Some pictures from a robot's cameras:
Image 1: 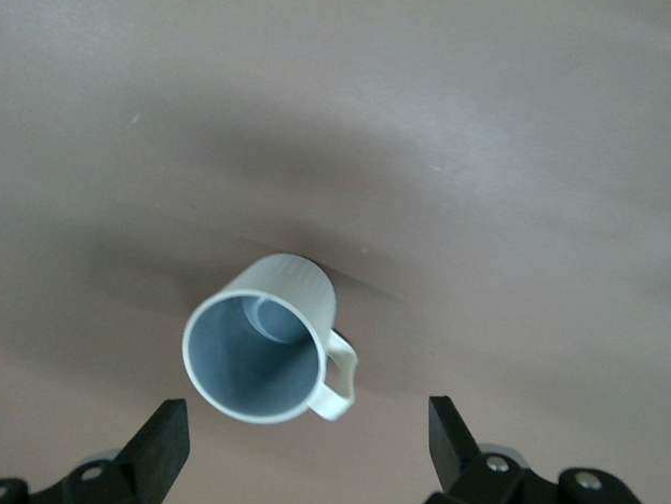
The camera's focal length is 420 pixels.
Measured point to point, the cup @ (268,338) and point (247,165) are 13.2 cm apart.
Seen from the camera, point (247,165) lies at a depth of 30.0 cm.
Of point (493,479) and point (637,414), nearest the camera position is point (493,479).
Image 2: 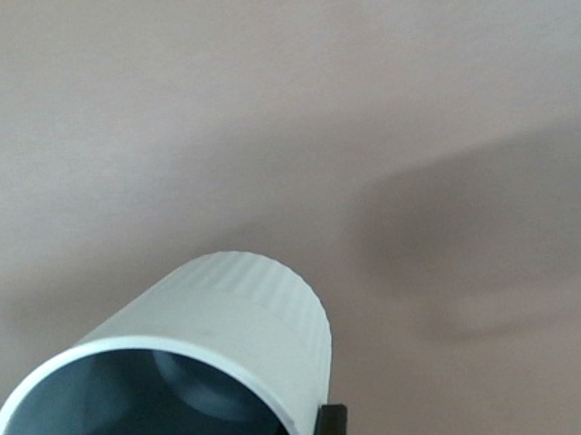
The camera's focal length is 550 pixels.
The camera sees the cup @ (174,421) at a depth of 20.6 cm.
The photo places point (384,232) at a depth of 30.9 cm.
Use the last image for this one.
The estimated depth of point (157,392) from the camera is 20.8 cm.
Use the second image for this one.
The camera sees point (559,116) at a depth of 26.7 cm.
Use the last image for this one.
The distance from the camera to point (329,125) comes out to 30.2 cm.
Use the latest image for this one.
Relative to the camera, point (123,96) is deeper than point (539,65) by 6.7 cm.
